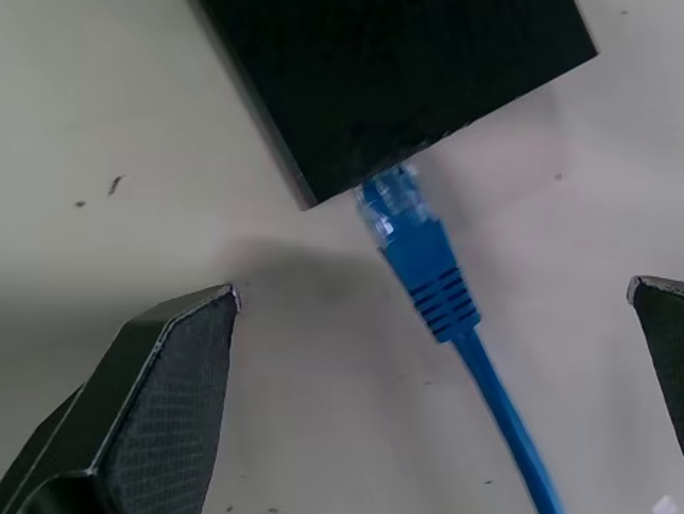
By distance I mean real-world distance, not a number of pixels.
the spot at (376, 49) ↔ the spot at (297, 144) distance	2 centimeters
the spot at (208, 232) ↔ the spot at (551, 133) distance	7 centimeters
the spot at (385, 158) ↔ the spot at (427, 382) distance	5 centimeters
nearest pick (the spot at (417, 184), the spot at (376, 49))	the spot at (376, 49)
